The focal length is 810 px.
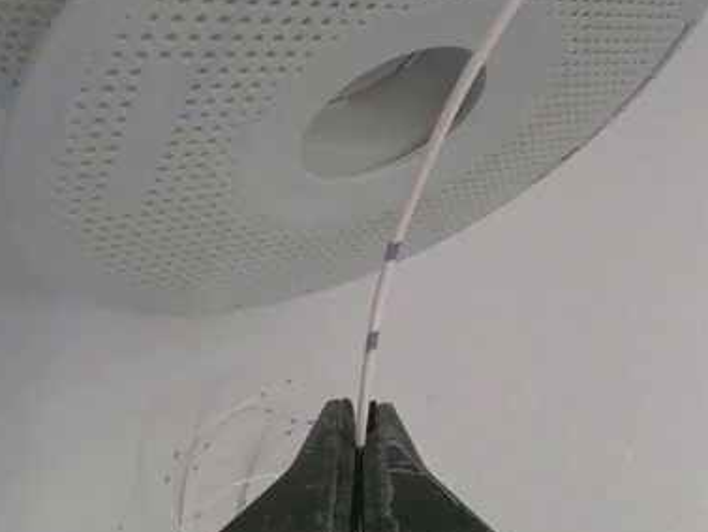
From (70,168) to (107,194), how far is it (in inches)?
0.56

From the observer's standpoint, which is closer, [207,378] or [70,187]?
[70,187]

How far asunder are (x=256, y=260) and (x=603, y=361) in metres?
0.214

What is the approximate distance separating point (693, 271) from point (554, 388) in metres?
0.089

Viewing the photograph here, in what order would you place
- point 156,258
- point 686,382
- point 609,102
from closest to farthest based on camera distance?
point 156,258
point 609,102
point 686,382

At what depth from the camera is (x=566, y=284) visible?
40.0cm

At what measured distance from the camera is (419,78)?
0.226m

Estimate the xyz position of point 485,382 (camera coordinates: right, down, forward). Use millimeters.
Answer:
(65, 58, 396)

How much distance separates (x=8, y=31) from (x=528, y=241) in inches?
10.46

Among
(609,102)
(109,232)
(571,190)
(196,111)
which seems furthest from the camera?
(571,190)

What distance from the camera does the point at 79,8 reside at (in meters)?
0.138

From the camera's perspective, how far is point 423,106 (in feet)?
0.763

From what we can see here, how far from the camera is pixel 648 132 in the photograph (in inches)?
16.11

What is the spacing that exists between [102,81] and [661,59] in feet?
0.567

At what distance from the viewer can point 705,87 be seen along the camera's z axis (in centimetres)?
41.0

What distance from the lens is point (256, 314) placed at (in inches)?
16.52

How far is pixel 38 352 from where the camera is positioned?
0.434 metres

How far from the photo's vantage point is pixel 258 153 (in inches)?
7.79

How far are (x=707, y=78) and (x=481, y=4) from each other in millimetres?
274

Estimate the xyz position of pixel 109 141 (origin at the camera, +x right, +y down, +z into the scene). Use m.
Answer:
(-0.050, -0.025, 0.170)

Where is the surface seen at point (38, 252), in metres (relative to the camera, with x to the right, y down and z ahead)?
(-0.075, -0.003, 0.193)

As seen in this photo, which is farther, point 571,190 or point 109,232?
point 571,190
